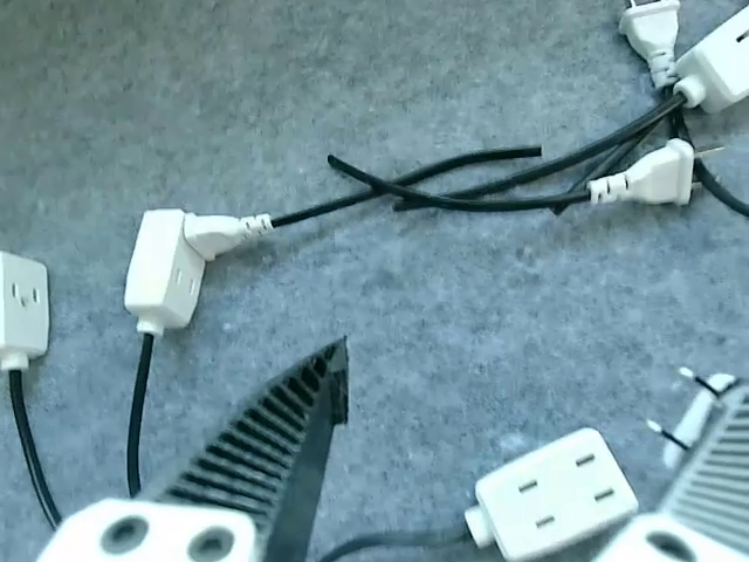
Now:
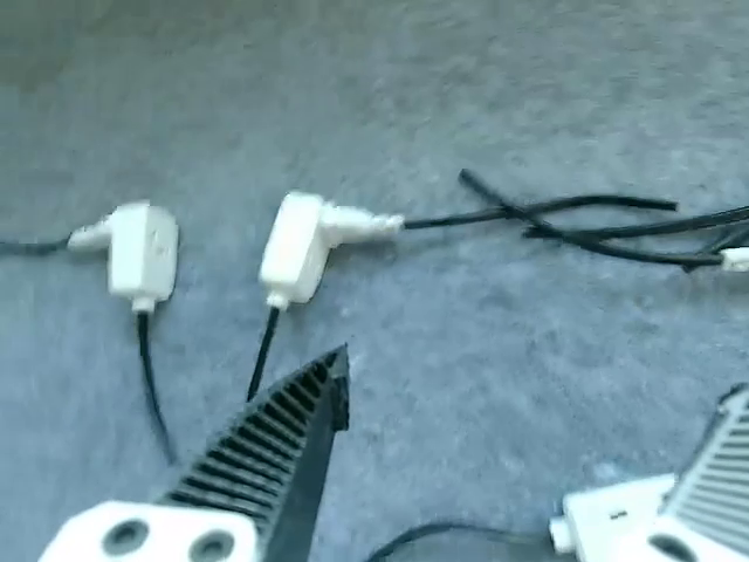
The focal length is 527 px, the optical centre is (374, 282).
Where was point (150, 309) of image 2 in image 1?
[23, 367]
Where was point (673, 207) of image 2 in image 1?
[539, 152]
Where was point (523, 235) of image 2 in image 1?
[397, 211]
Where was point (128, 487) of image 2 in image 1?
out of view
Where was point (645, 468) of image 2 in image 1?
[554, 431]
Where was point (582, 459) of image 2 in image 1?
[488, 434]
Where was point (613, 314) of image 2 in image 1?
[498, 273]
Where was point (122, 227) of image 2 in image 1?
out of view
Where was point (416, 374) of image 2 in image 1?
hidden
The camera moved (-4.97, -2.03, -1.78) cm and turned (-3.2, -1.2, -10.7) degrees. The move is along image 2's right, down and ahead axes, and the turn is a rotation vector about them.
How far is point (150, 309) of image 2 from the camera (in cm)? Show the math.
Same point in image 1: (23, 367)
Lens distortion: small
Corrected for the turn = (23, 367) rotated by (3.2, 1.2, 10.7) degrees = (33, 272)
Shift in x = 33 - 150 = -117 px
Pixels from centre = 33 - 374 = -341 px
Depth = (focal length * move right - pixels from centre * move ahead) / shift = (527 * (-4.97) - (-341) * (-1.78)) / (-117) = (-2619.19 - 606.98) / (-117) = -3226.17 / (-117) = 27.6 cm
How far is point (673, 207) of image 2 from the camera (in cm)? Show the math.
Same point in image 1: (539, 152)
Lens distortion: small
Corrected for the turn = (539, 152) rotated by (3.2, 1.2, 10.7) degrees = (578, 154)
Shift in x = 578 - 673 = -95 px
Pixels from centre = 578 - 374 = 204 px
Depth = (focal length * move right - pixels from centre * move ahead) / shift = (527 * (-4.97) - 204 * (-1.78)) / (-95) = (-2619.19 - (-363.12)) / (-95) = -2256.07 / (-95) = 23.7 cm
